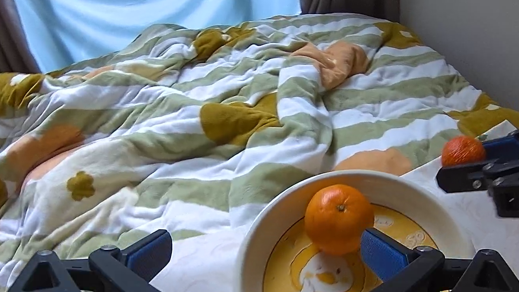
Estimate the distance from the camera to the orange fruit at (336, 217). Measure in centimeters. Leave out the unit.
21.4
